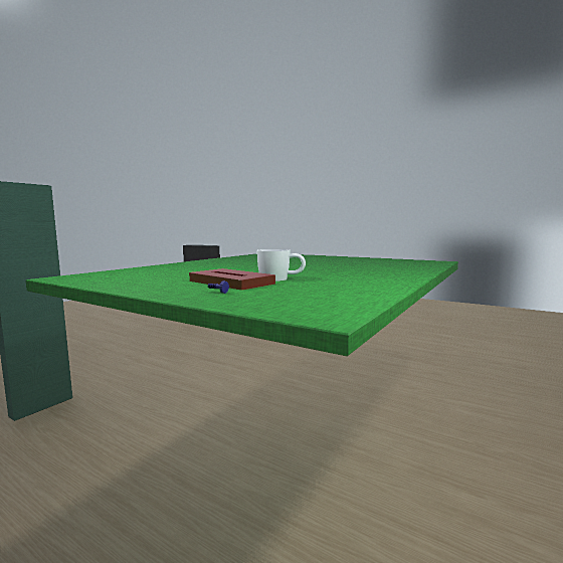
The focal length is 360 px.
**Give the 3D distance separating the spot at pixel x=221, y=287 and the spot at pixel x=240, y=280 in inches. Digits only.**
2

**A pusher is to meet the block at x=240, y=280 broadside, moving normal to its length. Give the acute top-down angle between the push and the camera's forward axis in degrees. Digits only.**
41

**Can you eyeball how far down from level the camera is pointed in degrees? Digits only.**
9

